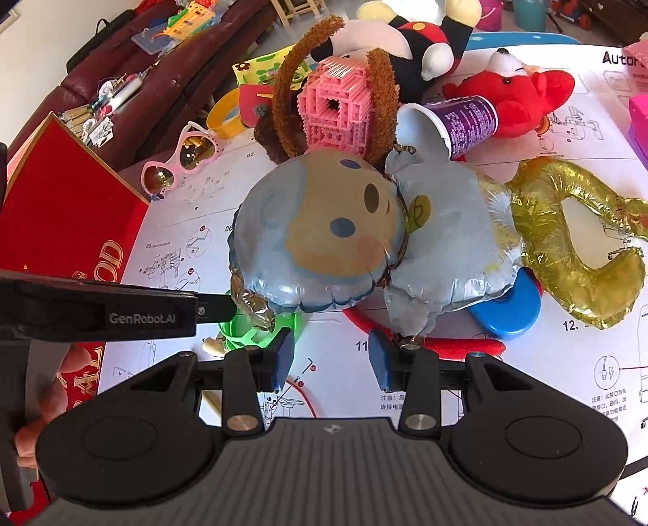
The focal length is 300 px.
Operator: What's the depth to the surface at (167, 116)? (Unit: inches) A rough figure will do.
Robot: 45 inches
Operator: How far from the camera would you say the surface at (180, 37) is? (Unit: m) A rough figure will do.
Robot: 1.40 meters
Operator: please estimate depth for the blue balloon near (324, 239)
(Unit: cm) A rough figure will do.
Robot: 14 centimeters
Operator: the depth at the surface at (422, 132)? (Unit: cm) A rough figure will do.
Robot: 18 centimeters
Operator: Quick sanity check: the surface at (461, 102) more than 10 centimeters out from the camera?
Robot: Yes
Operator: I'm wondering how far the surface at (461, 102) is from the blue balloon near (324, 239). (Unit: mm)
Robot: 134 millimeters
